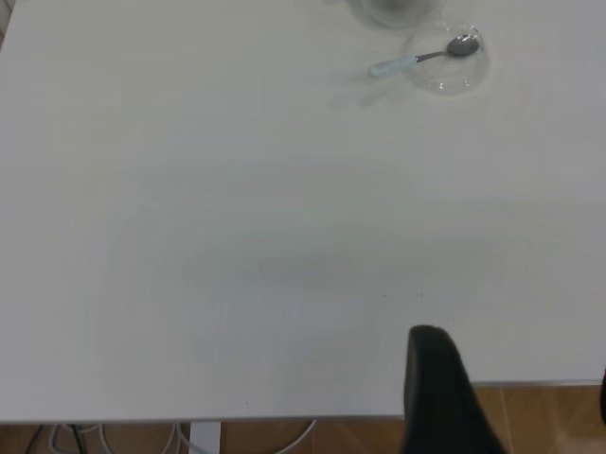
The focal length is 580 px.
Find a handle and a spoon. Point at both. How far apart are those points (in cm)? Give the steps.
Handle: at (407, 63), depth ≈ 59.9 cm
Spoon: at (464, 44), depth ≈ 60.6 cm
Gap across the image ≈ 6.4 cm
Depth gap = 60.6 - 59.9 = 0.7 cm
Straight-line distance = sqrt(gap across the image^2 + depth gap^2) = sqrt(6.4^2 + 0.7^2) = 6.4 cm
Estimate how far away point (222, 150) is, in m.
0.55
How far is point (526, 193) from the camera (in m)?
0.53
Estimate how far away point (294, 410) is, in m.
0.45
